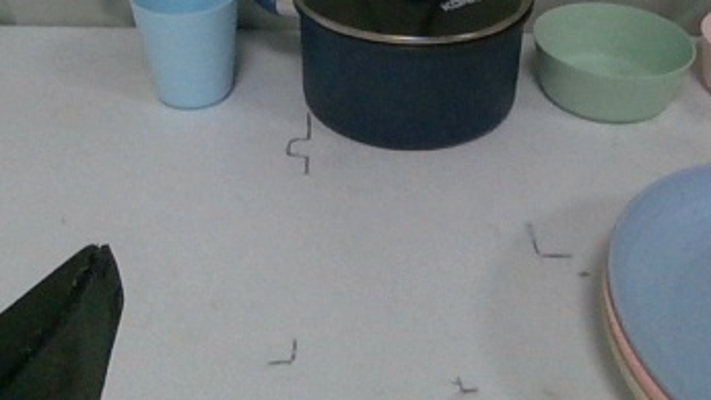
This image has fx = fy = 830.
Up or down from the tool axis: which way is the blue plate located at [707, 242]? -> It's down in the gripper's frame.
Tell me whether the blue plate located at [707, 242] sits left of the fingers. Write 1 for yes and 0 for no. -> 0
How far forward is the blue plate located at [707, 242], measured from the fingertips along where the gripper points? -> Close to 27.9 cm.
